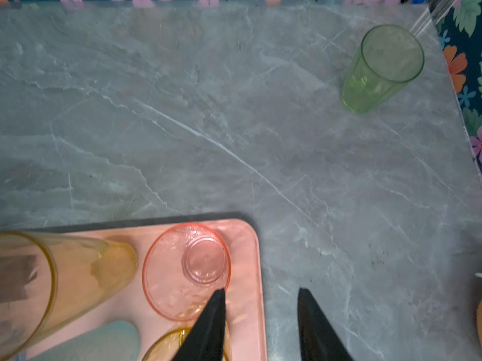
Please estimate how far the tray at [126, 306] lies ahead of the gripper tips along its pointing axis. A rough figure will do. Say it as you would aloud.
one hundred fourteen millimetres
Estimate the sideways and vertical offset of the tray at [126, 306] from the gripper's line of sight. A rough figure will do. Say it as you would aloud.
left: one hundred seventy-one millimetres, down: one hundred seventy-two millimetres
